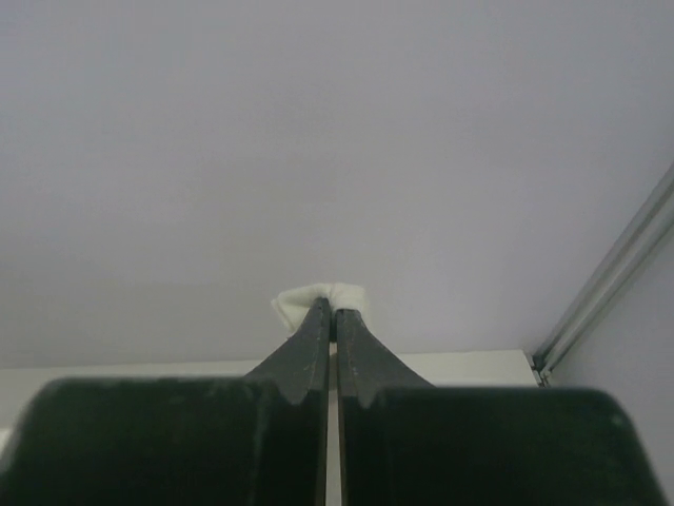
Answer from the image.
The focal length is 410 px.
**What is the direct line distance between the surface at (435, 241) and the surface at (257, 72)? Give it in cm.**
about 26.6cm

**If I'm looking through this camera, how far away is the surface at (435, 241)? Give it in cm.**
about 47.6cm

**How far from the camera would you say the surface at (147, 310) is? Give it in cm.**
about 52.6cm

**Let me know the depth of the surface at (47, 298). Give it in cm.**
about 49.7cm

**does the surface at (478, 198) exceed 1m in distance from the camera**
no

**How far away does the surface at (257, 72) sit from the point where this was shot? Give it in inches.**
about 12.7in

